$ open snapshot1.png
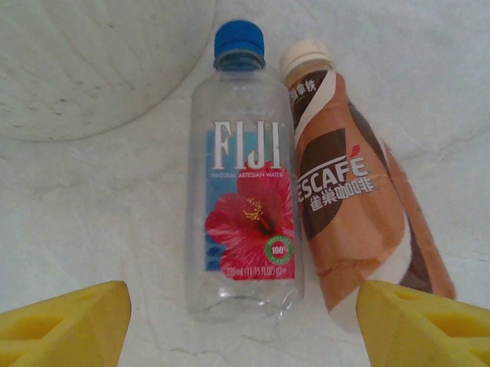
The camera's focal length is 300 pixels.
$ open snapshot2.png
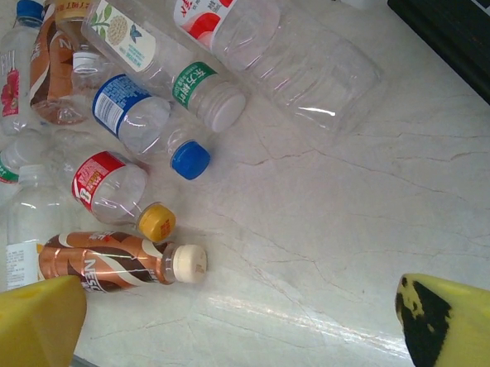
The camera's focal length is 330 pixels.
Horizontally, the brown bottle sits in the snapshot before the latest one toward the right.
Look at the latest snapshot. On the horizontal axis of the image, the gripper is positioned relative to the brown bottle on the right.
